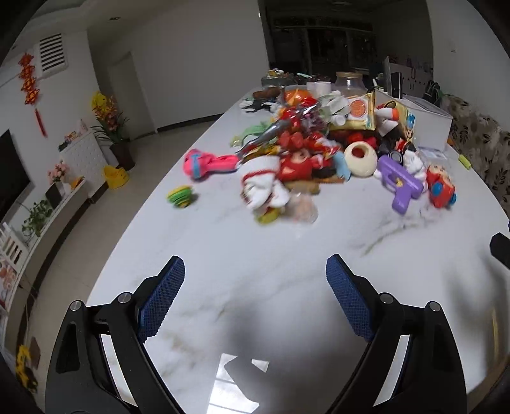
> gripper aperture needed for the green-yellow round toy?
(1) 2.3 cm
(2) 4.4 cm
2
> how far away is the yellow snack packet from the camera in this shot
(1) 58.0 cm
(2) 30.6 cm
2
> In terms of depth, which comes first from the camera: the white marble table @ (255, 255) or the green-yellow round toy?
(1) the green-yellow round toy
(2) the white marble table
2
